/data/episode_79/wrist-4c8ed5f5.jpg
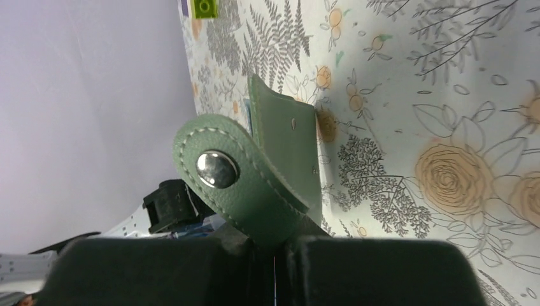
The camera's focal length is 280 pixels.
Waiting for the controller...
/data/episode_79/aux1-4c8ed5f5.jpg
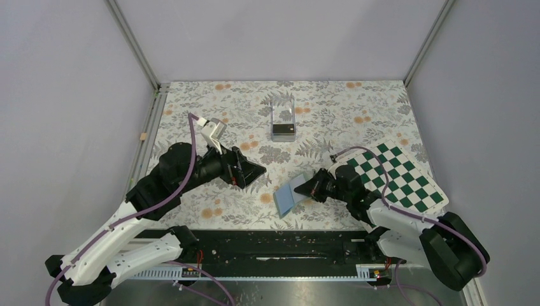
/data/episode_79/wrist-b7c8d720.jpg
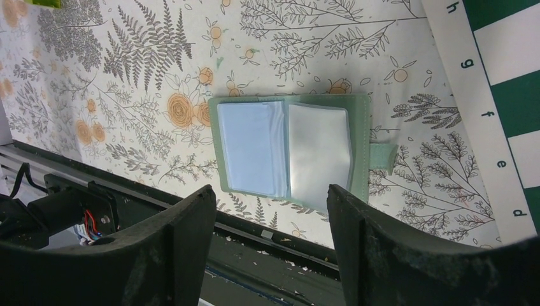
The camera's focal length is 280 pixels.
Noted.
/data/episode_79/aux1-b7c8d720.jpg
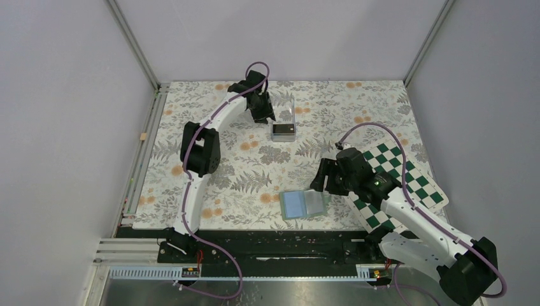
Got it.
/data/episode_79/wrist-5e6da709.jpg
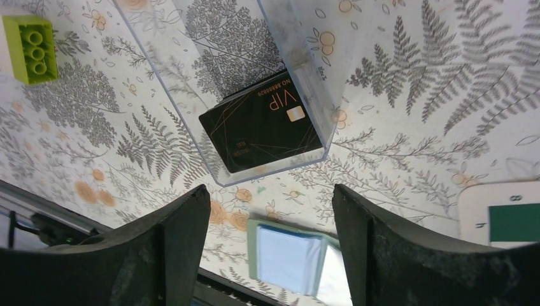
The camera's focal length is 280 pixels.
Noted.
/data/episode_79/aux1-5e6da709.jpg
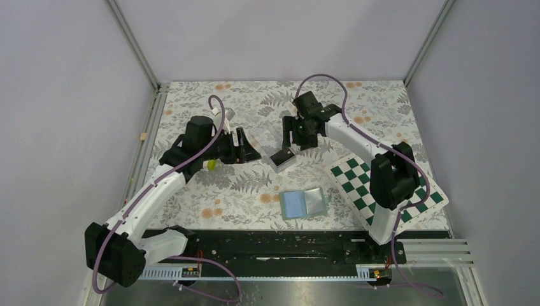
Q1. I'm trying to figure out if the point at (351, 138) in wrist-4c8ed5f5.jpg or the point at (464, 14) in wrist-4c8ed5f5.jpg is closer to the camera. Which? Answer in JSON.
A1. {"result": "point at (464, 14) in wrist-4c8ed5f5.jpg"}

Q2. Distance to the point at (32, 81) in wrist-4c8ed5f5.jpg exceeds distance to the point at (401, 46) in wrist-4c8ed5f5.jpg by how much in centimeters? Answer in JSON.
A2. {"result_cm": 43.4}

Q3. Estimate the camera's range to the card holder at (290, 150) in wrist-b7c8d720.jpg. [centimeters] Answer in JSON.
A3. {"result_cm": 25.1}

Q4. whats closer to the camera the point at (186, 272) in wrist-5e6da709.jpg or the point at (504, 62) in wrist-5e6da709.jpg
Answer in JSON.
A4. {"result": "point at (186, 272) in wrist-5e6da709.jpg"}

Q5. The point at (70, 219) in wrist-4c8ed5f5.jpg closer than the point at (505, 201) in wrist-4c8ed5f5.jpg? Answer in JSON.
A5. {"result": false}

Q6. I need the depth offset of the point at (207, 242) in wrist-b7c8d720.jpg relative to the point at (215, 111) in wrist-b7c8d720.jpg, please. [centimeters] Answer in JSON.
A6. {"result_cm": -15.7}

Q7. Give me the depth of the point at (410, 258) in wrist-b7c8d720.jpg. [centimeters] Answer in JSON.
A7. {"result_cm": 6.0}

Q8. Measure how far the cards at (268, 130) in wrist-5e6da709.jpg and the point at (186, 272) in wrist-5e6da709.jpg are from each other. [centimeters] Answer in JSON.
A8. {"result_cm": 11.4}

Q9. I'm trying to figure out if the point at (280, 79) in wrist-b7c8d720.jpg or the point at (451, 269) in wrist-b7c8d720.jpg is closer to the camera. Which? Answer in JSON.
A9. {"result": "point at (451, 269) in wrist-b7c8d720.jpg"}

